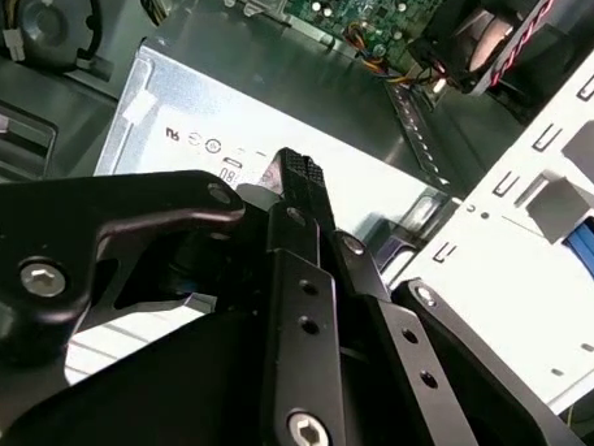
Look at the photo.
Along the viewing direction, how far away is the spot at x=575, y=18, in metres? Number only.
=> 0.181
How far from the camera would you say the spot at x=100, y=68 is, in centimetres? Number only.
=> 33.8
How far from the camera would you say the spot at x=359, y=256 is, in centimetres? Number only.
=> 12.4
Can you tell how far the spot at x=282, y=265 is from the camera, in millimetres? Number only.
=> 96
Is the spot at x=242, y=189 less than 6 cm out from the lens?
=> No.
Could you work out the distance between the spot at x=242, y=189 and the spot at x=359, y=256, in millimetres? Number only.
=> 36
